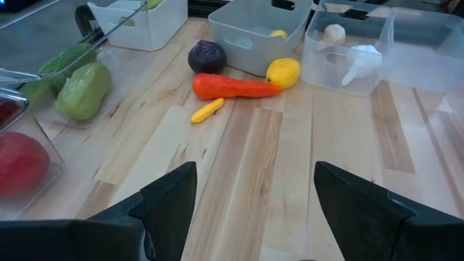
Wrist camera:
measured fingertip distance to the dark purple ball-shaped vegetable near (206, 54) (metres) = 0.319
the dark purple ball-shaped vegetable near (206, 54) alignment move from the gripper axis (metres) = left by 0.056 / up by 0.045
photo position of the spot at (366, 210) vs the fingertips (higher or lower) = lower
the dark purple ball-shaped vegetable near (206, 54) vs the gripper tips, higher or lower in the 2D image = higher
